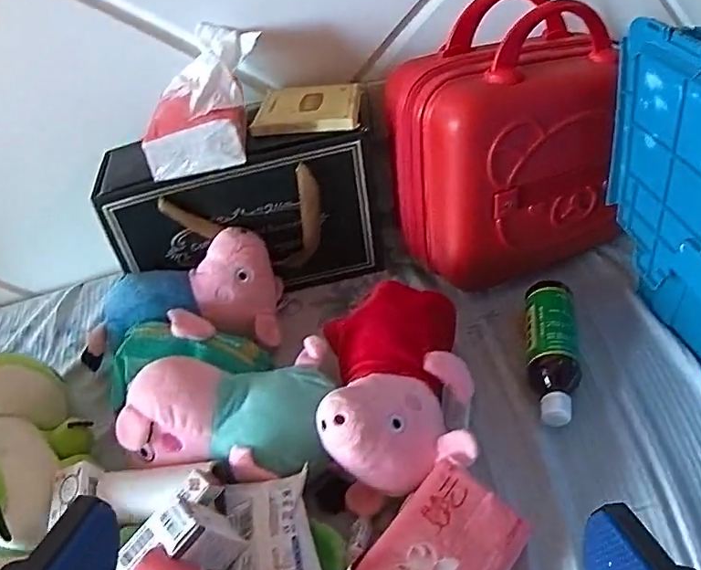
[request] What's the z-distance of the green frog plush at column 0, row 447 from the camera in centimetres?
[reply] The scene depth at the green frog plush at column 0, row 447 is 39.8 centimetres.
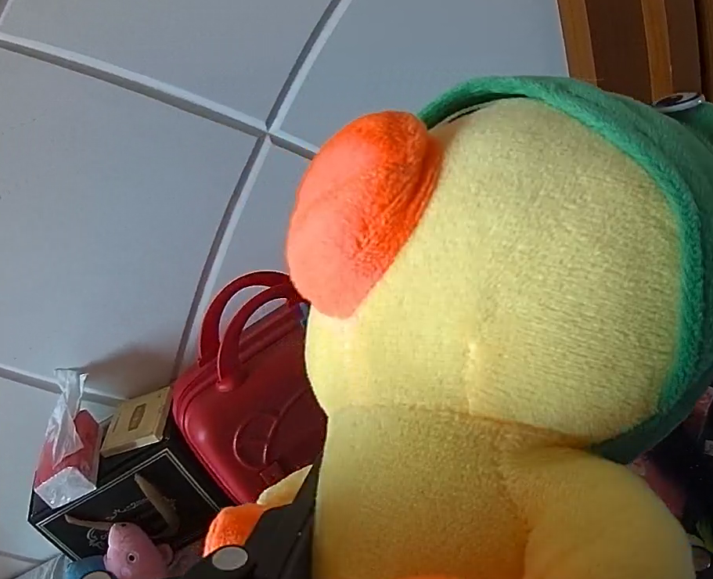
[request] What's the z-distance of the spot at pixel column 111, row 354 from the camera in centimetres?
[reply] The scene depth at the spot at pixel column 111, row 354 is 61.8 centimetres.
